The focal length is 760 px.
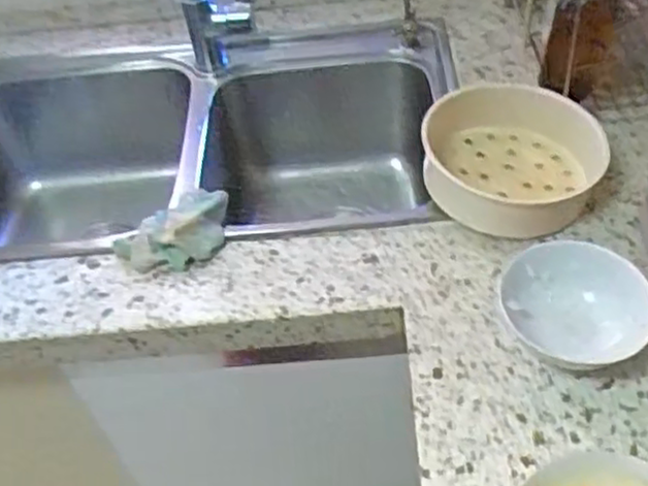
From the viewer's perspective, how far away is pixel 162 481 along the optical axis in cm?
110.3

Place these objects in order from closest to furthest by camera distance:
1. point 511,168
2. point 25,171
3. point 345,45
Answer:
point 511,168 → point 345,45 → point 25,171

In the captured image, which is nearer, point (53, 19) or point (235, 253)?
point (235, 253)

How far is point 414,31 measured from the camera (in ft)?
3.442

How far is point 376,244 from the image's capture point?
2.685 ft

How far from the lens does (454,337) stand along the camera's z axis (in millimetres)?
727

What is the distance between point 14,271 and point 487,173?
53.7 centimetres

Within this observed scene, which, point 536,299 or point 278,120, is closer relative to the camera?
point 536,299

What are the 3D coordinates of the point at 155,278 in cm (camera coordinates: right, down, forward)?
(-17.9, 3.7, 81.7)

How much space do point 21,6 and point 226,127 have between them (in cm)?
34.4

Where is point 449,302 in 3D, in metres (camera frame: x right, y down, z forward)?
(0.126, 0.060, 0.761)

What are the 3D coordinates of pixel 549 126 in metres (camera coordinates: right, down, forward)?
(0.260, -0.135, 0.873)

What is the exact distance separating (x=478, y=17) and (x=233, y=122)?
15.73 inches

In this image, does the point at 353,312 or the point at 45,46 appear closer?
the point at 353,312

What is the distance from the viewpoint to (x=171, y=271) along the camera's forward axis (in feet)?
2.682

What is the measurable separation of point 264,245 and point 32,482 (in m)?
0.525

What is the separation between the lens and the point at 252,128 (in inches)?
44.76

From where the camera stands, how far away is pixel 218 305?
31.04 inches

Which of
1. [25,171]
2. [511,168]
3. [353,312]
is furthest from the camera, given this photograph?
[25,171]

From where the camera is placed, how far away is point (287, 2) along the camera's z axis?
3.852ft

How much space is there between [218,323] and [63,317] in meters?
0.164

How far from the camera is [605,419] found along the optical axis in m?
0.659

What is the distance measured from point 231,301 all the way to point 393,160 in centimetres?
46.6
